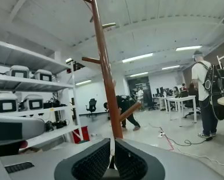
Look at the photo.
Input: how far between the rack at <107, 77> and the point at <77, 128>
Roughly is fine.
Output: Around 155 centimetres
Input: Could you check if the rack at <107, 77> is closer to the camera than 16 centimetres?
Output: No
Input: depth of the point at <57, 37>
Roughly is fine.
Output: Around 191 centimetres
